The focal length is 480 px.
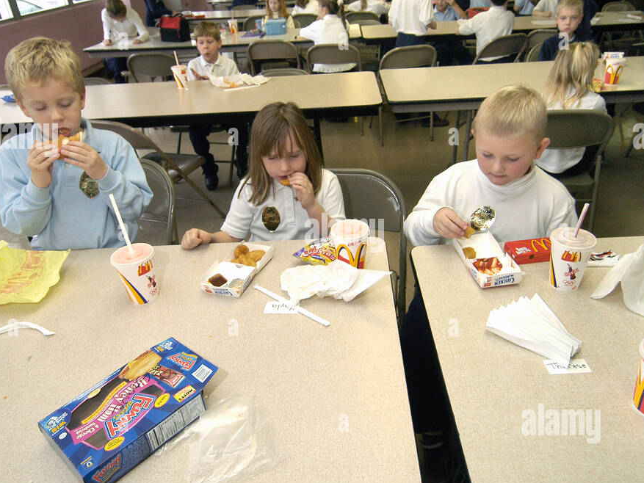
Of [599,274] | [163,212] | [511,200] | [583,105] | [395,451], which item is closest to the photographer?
[395,451]

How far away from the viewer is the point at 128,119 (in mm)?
2867

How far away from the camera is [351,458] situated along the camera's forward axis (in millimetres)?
805

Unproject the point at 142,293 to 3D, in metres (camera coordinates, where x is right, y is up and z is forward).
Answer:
(-0.46, -0.14, 1.23)

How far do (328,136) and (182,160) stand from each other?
2068 millimetres

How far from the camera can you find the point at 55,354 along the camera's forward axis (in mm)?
1095

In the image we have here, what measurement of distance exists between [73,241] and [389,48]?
438 cm

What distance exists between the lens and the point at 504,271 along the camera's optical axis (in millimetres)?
1167

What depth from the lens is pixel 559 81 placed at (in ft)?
8.40

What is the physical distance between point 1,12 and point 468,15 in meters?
5.37

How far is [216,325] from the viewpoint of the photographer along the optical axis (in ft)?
3.78

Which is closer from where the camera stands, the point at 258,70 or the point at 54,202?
the point at 54,202

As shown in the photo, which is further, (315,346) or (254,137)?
(254,137)

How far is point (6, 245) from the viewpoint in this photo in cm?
145

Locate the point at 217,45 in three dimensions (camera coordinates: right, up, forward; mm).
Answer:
(-770, 1461, 3696)

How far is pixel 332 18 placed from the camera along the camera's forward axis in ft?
15.0

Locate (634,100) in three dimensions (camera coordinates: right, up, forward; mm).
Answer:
(1905, 854, 2866)

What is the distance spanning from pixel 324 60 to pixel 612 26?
2991 mm

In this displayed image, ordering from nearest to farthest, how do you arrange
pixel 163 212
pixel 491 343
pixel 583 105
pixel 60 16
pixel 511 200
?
pixel 491 343
pixel 511 200
pixel 163 212
pixel 583 105
pixel 60 16

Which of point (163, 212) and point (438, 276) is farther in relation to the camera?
point (163, 212)

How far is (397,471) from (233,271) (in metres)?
0.71

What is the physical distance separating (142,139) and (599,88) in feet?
8.71

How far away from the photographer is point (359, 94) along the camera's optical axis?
3.03 metres
